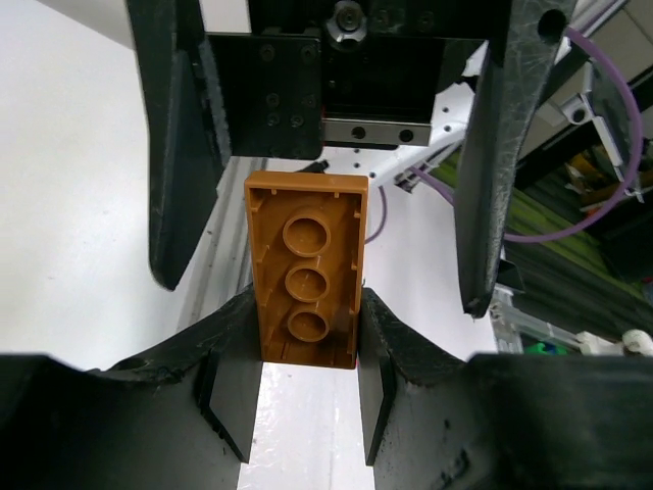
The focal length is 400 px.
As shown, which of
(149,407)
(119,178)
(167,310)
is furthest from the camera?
(119,178)

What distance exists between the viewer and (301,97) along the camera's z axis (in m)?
0.154

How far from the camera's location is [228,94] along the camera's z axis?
15.6cm

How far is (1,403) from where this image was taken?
0.105 feet

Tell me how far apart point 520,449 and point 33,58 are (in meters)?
0.684

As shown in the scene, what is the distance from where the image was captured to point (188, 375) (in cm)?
6.8

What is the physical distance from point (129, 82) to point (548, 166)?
341.1 cm

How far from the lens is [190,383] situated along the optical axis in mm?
67

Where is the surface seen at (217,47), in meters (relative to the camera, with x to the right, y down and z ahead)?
(-0.039, -0.073, 0.144)

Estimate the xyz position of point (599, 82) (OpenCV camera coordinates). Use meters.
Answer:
(0.391, -0.239, 0.568)

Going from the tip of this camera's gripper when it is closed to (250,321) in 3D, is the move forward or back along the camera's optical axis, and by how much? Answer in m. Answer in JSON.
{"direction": "back", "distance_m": 0.036}

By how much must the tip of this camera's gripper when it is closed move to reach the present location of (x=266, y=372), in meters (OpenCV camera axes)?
(-0.066, 0.132, 0.332)

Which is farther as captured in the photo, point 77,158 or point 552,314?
point 552,314

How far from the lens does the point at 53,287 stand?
40.5 centimetres

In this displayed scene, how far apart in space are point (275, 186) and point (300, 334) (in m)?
0.048

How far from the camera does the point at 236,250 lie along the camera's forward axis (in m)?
0.548

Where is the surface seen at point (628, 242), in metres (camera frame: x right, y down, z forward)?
(2.774, -0.058, 3.647)

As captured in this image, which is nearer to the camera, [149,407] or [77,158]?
[149,407]

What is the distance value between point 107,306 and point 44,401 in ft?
1.455

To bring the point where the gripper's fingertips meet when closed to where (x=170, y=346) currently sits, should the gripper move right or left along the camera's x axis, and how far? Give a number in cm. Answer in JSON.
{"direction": "left", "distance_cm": 2.7}

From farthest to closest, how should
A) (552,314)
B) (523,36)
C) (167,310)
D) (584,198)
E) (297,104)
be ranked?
(584,198) > (552,314) > (167,310) > (297,104) > (523,36)

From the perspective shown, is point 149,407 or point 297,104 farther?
point 297,104

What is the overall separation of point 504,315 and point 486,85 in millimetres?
765

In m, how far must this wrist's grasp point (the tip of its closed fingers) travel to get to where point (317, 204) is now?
0.051

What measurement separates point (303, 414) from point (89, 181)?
383 mm

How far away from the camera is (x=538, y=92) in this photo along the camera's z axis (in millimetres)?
109

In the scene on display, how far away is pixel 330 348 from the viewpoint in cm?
12.7
